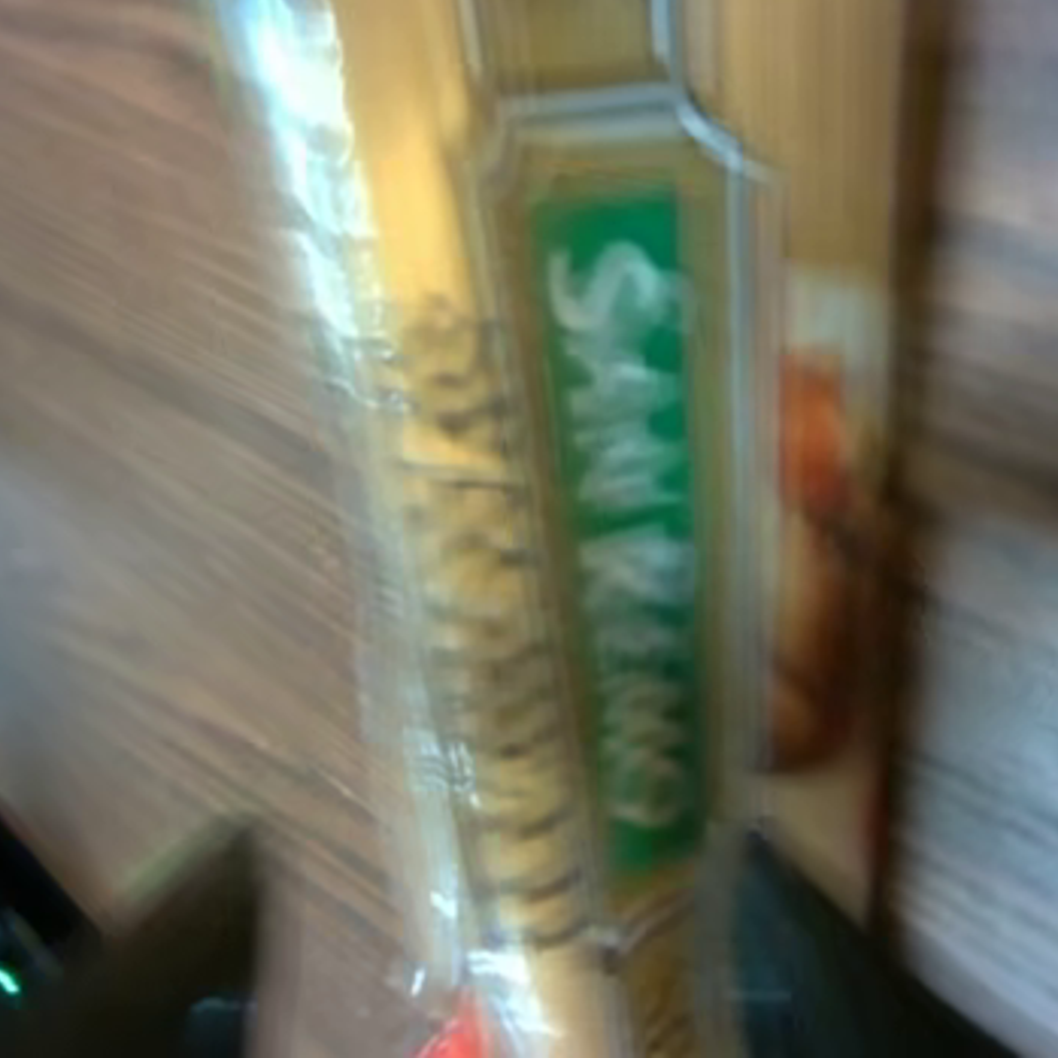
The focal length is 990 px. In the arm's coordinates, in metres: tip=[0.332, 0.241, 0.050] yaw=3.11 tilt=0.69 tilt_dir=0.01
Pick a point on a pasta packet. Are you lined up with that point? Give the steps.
Pasta packet: pixel (577, 574)
Going straight down, the gripper lands at: (519, 841)
Offset right in the image ≈ -0.001 m
Offset up in the image ≈ 0.026 m
Image right, in the arm's axes = (cos(yaw), sin(yaw)) = (cos(3.11), sin(3.11)) = (-1.000, 0.032)
Image up, in the arm's axes = (-sin(yaw), cos(yaw)) = (-0.032, -1.000)
Move = offset right × image right + offset up × image up = -0.001 × (-1.000, 0.032) + 0.026 × (-0.032, -1.000) = (0.000, -0.026) m
Target = tip + move = (0.332, 0.241) + (0.000, -0.026) = (0.332, 0.215) m
Length of the move = √(0.000² + (-0.026)²) = 0.026 m
Lined up (within 0.02 m)? 0.026 ≥ 0.02, so no
